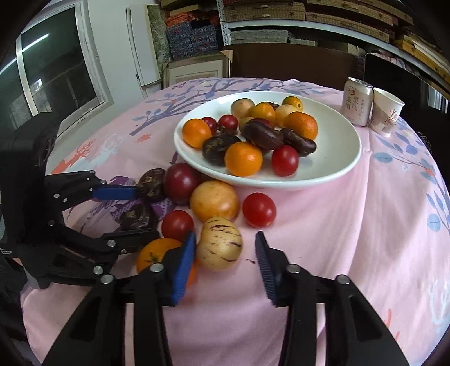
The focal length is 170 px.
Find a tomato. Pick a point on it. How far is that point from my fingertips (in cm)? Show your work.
Where the fingertips would meet: pixel (227, 240), depth ≈ 12.9 cm
Tomato: pixel (258, 206), depth ≈ 13.9 cm
Forward = object depth - fingertip depth = 13.9 - 12.9 = 1.0 cm
Right of the fingertips ≈ 2.5 cm
Down from the fingertips ≈ -2.5 cm
Straight-line distance = √(forward² + right² + down²) = √(1.0² + 2.5² + (-2.5)²) = 3.7 cm
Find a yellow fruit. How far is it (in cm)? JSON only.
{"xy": [292, 100], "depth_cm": 24.5}
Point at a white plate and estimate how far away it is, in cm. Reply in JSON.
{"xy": [338, 151], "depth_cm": 18.4}
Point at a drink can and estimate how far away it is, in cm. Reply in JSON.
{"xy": [358, 93], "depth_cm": 20.7}
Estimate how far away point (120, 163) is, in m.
0.256
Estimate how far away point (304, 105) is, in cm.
26.3
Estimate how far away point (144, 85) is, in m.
1.152
